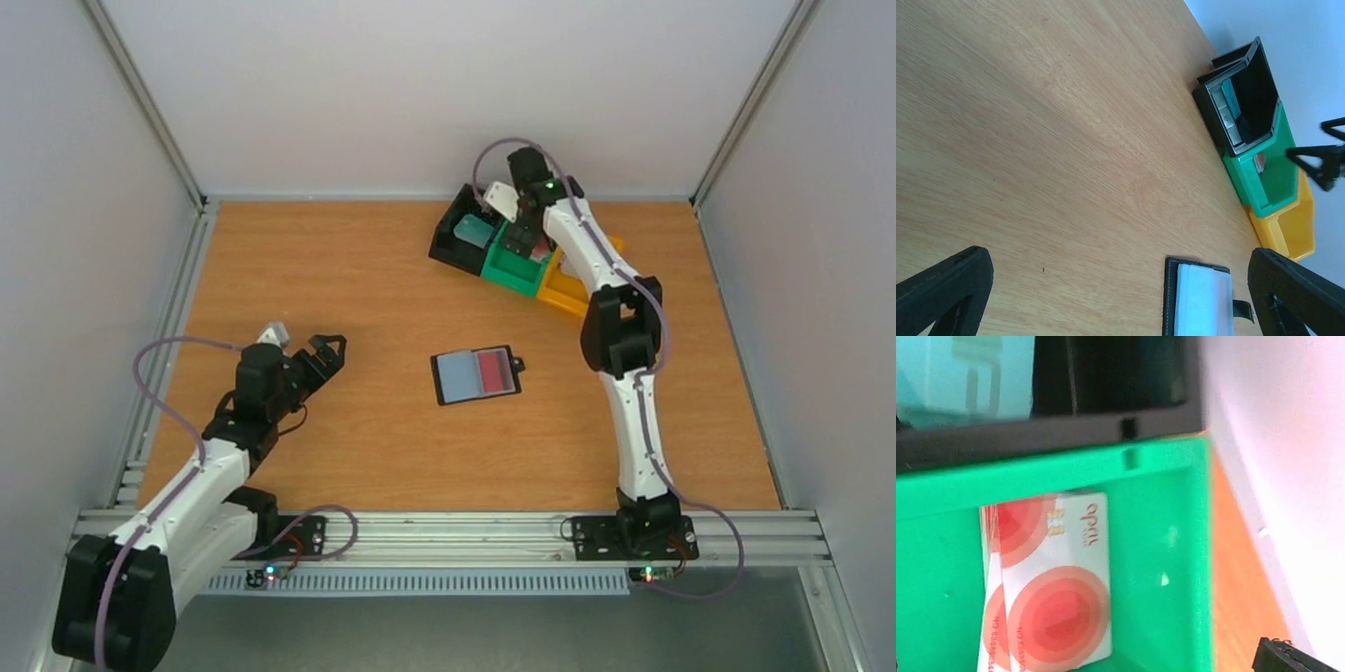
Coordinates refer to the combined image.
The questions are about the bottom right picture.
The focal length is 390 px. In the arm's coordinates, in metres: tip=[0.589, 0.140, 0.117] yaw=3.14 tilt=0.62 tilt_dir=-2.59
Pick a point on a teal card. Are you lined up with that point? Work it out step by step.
Teal card: pixel (960, 357)
Going straight down, the gripper lands at: (962, 570)
Gap right in the picture ~ -0.003 m
Gap up in the picture ~ 0.089 m
Picture right, in the arm's axes = (cos(yaw), sin(yaw)) = (cos(3.14), sin(3.14)) = (-1.000, 0.002)
Picture up, in the arm's axes = (-sin(yaw), cos(yaw)) = (-0.002, -1.000)
Move = gap right * picture right + gap up * picture up = -0.003 * (-1.000, 0.002) + 0.089 * (-0.002, -1.000) = (0.003, -0.089) m
Target = tip + move = (0.589, 0.140) + (0.003, -0.089) = (0.592, 0.051) m
Distance to move = sqrt(0.003**2 + (-0.089)**2) = 0.089 m
Lined up (within 0.02 m)? 0.089 >= 0.02, so no
